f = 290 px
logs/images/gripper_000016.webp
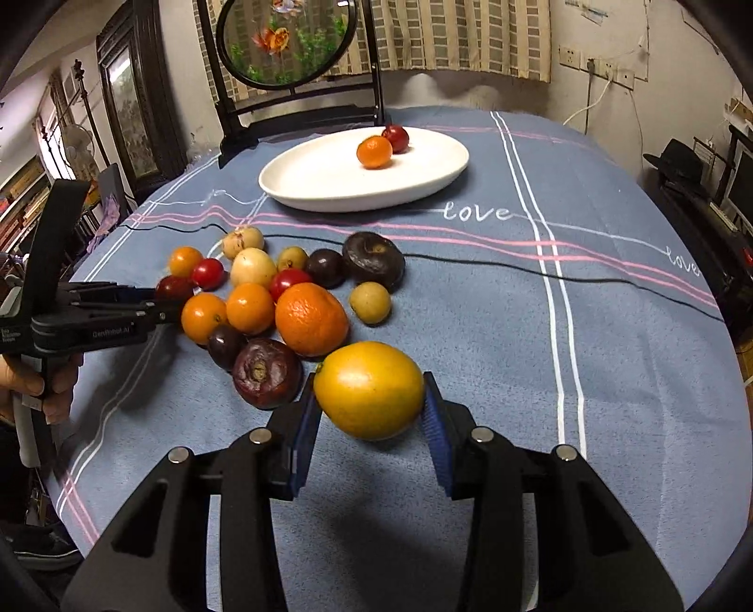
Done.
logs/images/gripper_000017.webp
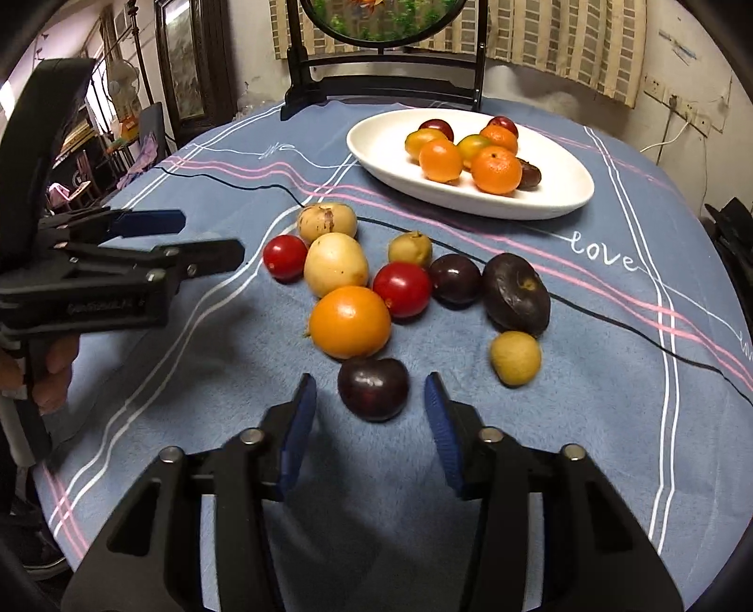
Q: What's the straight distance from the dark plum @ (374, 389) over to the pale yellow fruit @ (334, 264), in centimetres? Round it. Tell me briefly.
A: The distance from the dark plum @ (374, 389) to the pale yellow fruit @ (334, 264) is 7 centimetres.
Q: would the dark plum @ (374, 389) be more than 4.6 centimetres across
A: nope
